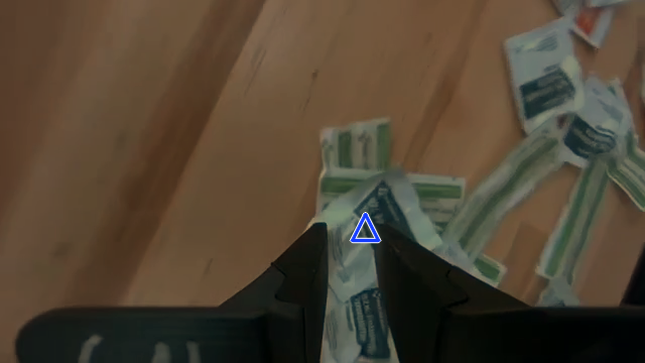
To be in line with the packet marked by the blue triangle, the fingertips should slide eight millimetres right.
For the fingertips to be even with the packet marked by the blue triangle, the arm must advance thirty-three millimetres.
